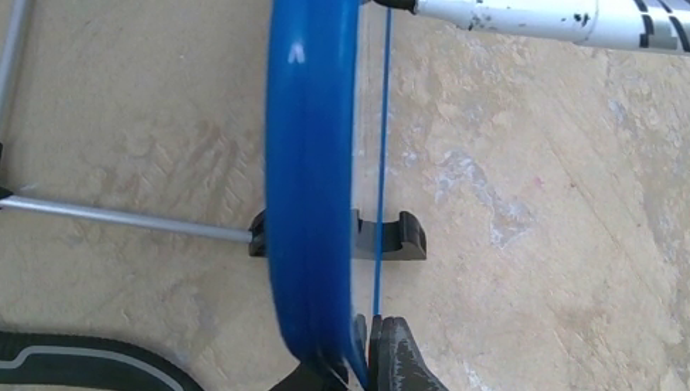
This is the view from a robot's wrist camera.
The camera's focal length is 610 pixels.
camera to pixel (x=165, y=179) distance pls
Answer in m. 0.252 m.
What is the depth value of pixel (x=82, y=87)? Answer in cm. 25.4 cm.
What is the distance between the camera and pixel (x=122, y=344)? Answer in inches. 8.6 in.
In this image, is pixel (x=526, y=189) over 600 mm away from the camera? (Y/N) N.
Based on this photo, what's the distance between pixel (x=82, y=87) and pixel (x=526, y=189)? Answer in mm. 209 mm.
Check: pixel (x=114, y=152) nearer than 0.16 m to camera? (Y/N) N.
